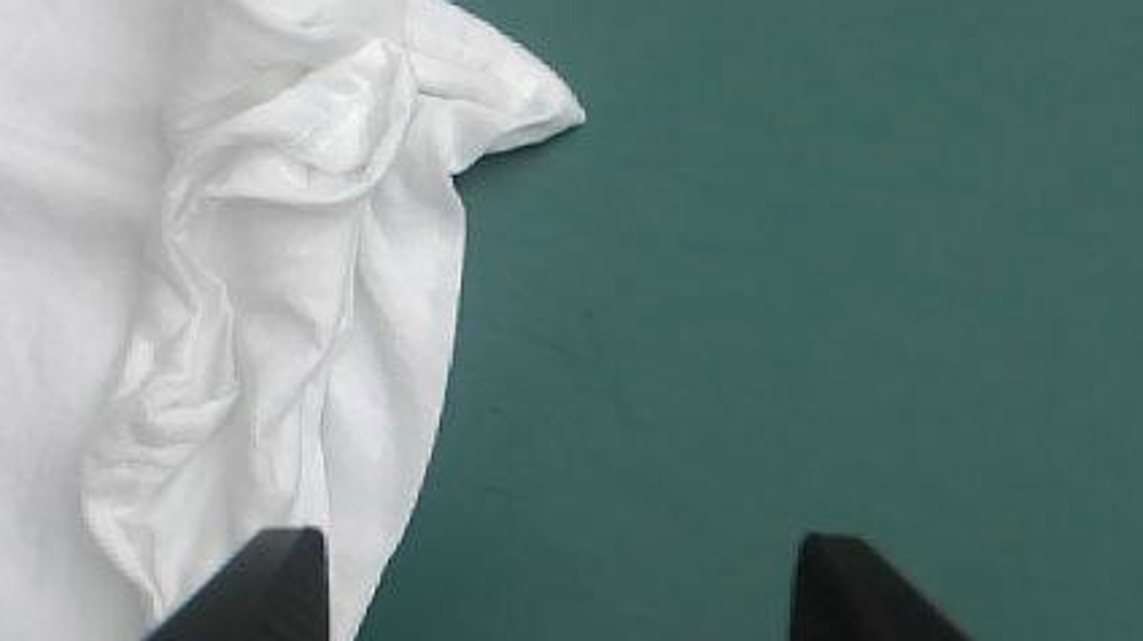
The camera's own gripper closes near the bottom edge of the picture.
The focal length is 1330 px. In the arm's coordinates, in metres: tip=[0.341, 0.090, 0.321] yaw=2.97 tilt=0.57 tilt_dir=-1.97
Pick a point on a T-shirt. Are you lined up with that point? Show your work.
T-shirt: pixel (84, 109)
Where the gripper would land: (414, 564)
Gap right in the picture ≈ -0.092 m
Gap up in the picture ≈ 0.117 m
Picture right, in the arm's axes = (cos(yaw), sin(yaw)) = (cos(2.97), sin(2.97)) = (-0.985, 0.171)
Picture up, in the arm's axes = (-sin(yaw), cos(yaw)) = (-0.171, -0.985)
Move = gap right × picture right + gap up × picture up = -0.092 × (-0.985, 0.171) + 0.117 × (-0.171, -0.985) = (0.071, -0.131) m
Goal = tip + move = (0.341, 0.090) + (0.071, -0.131) = (0.412, -0.041) m
Length of the move = √(0.071² + (-0.131)²) = 0.149 m
Lined up (within 0.02 m)? 0.149 ≥ 0.02, so no
